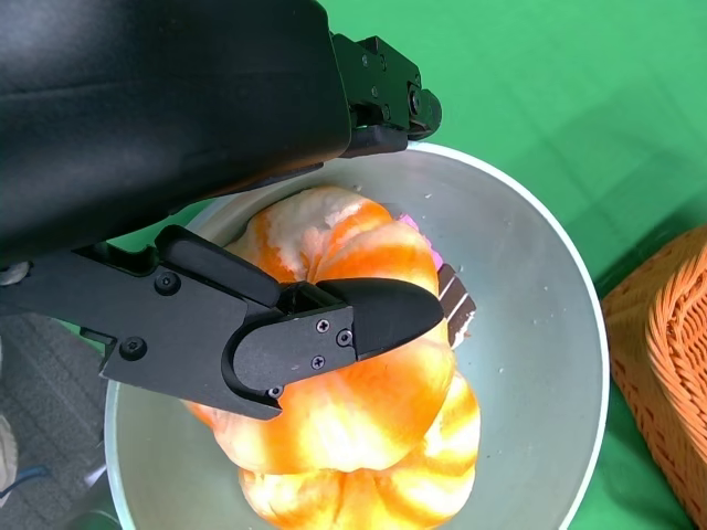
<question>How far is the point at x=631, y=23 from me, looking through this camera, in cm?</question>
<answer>32.6 cm</answer>
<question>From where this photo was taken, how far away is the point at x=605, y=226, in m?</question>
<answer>0.319 m</answer>
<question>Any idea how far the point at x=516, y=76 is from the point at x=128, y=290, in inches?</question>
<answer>11.6 in</answer>
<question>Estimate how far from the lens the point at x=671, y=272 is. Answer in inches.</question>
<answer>9.3 in</answer>
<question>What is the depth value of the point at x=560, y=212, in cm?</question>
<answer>30.7 cm</answer>
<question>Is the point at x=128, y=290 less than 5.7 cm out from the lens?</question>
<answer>nope</answer>
